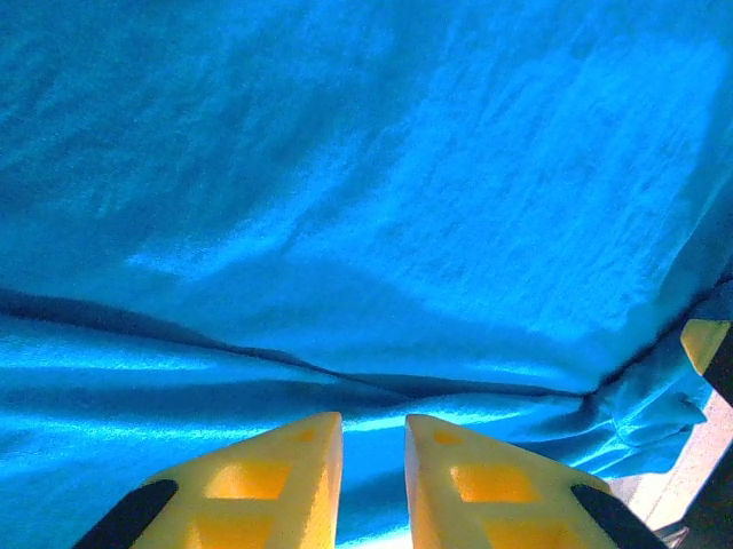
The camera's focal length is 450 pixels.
- From where the camera stands, is the spot at (557, 326) or the spot at (569, 177) closer?
1) the spot at (557, 326)
2) the spot at (569, 177)
- 2
- Which is further off, the spot at (229, 324) or the spot at (20, 98)?
1) the spot at (20, 98)
2) the spot at (229, 324)
- 2
- distance camera the spot at (435, 97)
1) 14.8 centimetres
2) 9.8 centimetres
3) 22.5 centimetres
- 1
- Estimate the true distance between the spot at (20, 98) and the spot at (557, 326).
1) 11.7 centimetres
2) 50.0 centimetres
3) 24.2 centimetres
4) 103.4 centimetres
- 3
- Camera-wise, the spot at (419, 404) or the spot at (18, 480), which is closer?
1) the spot at (419, 404)
2) the spot at (18, 480)
- 2
- need distance the spot at (419, 404) to the spot at (18, 480)
1) 6.9 centimetres
2) 9.9 centimetres
3) 14.2 centimetres
- 3
- The spot at (569, 177) is how far from the spot at (435, 97)?
1) 5.0 centimetres
2) 8.7 centimetres
- 2
